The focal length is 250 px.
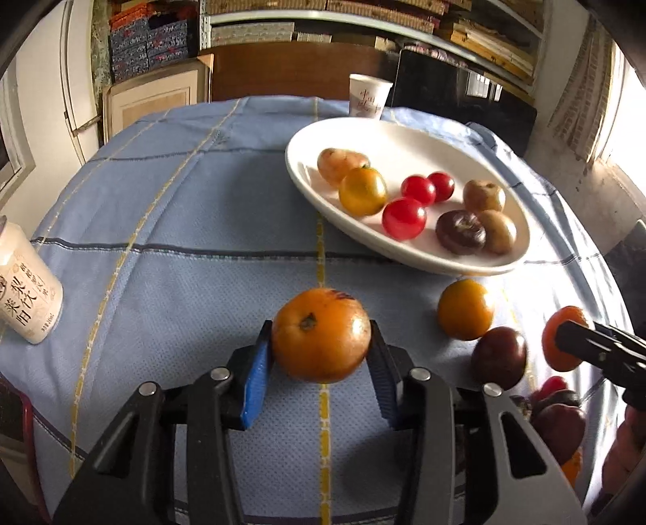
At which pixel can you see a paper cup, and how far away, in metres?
(370,97), 0.326 metres

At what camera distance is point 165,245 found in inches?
6.58

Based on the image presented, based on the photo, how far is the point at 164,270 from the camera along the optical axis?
153 mm

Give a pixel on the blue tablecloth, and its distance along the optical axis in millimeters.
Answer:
(182, 226), 181 millimeters

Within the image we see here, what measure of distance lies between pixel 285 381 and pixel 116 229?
20.1 cm

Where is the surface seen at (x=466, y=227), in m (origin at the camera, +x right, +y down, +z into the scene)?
(0.114, -0.030, 0.168)

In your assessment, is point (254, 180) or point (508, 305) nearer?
point (508, 305)

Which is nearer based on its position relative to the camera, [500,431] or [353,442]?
[500,431]

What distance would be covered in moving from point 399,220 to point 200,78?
1199 millimetres

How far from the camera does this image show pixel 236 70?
84.6cm

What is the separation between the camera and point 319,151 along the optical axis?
0.24 metres

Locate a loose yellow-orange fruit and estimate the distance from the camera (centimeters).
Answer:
(464,309), 12.1 centimeters

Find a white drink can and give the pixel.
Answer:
[24, 291]

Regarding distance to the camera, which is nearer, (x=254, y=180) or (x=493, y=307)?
(x=493, y=307)

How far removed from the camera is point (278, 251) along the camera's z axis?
0.17 metres

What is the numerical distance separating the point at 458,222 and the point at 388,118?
0.35m

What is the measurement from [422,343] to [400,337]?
15mm

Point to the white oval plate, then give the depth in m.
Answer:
[404,133], 0.292 m

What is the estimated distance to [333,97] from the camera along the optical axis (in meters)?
1.00

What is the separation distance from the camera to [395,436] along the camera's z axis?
0.10 metres

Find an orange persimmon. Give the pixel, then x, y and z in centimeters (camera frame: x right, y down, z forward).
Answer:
(321,339), at (0.1, 3.0, 9.7)

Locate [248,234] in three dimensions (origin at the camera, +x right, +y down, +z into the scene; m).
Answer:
(-0.053, -0.024, 0.181)

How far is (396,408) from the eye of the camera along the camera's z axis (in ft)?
0.22
